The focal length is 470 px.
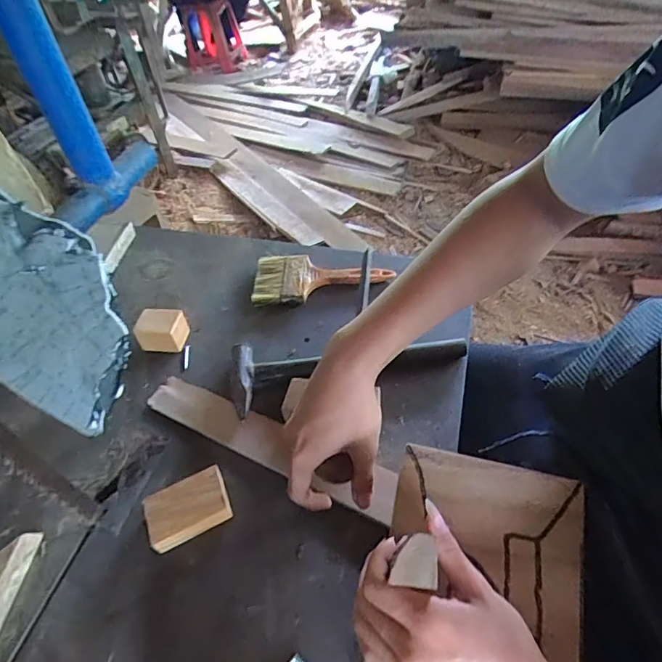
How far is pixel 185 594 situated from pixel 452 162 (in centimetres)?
224.8

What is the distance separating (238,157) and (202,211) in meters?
0.457

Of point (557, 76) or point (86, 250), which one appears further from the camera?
point (557, 76)

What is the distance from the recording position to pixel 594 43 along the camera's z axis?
6.279ft

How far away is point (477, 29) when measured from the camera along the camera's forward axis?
76.60 inches

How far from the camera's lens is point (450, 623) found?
294 millimetres

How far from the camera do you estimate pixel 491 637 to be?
0.297 metres

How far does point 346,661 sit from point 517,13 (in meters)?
2.287

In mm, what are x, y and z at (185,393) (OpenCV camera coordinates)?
(-167, 72, 536)

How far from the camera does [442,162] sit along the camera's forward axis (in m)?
2.262

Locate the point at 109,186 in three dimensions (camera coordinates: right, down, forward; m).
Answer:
(-0.186, -0.122, 0.394)

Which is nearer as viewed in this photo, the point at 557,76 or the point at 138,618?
the point at 138,618

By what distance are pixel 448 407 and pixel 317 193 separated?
1.800 meters

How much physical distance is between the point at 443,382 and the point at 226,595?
0.984 ft

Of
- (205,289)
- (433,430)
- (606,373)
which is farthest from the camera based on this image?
(205,289)

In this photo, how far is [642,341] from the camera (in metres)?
0.368

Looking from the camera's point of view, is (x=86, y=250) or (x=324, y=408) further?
(x=324, y=408)

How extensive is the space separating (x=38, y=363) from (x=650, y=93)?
1.386 feet

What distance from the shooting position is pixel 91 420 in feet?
1.111

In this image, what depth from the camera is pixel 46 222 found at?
13.10 inches

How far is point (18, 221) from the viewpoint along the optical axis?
12.51 inches

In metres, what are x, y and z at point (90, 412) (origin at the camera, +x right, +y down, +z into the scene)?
(-0.174, 0.059, 0.339)

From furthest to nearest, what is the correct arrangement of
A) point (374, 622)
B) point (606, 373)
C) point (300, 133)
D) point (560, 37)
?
point (300, 133), point (560, 37), point (606, 373), point (374, 622)
